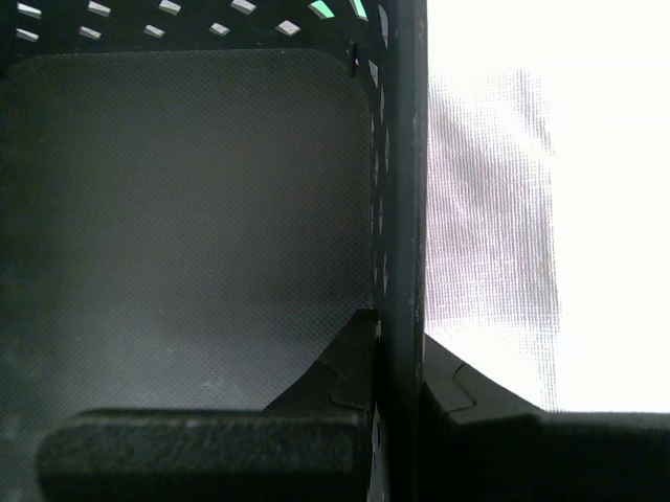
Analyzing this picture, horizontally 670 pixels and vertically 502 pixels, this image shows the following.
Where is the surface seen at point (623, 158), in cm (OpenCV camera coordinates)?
(8.1, -2.7, 11.6)

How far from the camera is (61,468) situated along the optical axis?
36 millimetres

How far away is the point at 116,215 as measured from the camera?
128mm

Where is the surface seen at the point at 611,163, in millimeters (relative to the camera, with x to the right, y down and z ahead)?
(78, -26, 116)

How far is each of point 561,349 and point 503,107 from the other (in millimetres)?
73

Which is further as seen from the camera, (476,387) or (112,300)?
(112,300)

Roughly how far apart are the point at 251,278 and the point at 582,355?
101 mm

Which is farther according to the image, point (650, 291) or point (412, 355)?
point (650, 291)

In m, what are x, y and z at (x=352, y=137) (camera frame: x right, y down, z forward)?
(0.003, -0.035, 0.122)

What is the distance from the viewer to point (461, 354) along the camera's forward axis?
0.389 feet

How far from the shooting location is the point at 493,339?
4.66 inches

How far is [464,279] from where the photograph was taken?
11.8 centimetres

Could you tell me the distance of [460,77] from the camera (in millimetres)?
116

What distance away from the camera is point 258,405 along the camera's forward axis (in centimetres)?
12.7

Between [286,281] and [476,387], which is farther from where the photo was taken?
[286,281]

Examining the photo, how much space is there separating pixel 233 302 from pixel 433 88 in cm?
8.8

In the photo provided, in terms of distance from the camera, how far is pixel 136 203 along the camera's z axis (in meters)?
0.127

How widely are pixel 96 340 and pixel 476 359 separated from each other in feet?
0.392

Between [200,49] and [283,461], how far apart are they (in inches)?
4.88

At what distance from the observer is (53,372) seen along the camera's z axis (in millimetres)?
132

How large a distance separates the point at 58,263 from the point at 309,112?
9.4 centimetres
